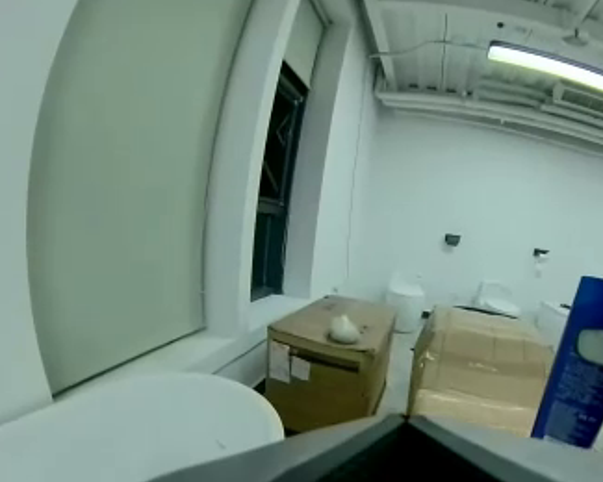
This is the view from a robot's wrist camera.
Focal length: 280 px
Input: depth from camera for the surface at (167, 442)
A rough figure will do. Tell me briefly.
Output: The camera is 0.7 meters from the surface at (167, 442).
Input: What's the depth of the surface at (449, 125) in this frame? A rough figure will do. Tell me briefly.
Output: Depth: 2.7 meters.
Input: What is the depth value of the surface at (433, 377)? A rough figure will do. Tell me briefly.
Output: Roughly 0.8 meters.
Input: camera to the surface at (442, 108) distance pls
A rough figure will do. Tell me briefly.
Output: Depth: 2.5 meters.
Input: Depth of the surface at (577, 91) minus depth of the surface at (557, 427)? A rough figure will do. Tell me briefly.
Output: Estimated 1.4 meters.
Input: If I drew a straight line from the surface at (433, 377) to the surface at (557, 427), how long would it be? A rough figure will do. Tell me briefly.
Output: Somewhere around 0.8 meters.
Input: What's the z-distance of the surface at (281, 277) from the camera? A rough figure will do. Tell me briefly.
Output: 2.0 meters from the camera.
